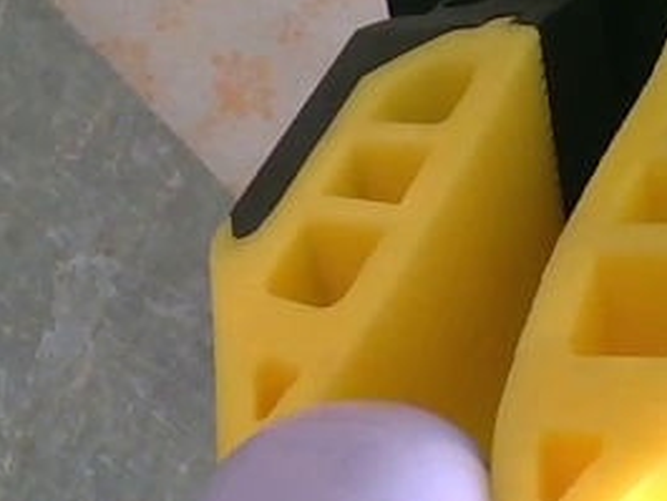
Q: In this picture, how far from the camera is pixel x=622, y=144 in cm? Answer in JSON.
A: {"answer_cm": 8.8}
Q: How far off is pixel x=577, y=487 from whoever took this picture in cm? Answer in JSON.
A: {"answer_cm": 6.7}
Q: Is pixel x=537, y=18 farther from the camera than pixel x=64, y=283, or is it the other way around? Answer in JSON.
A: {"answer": "pixel x=64, y=283"}
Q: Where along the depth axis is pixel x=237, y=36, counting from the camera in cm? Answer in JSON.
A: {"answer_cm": 71.2}
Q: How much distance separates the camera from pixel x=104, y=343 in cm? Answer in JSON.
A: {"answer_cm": 50.8}
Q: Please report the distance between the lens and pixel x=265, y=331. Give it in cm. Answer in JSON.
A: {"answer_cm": 9.2}
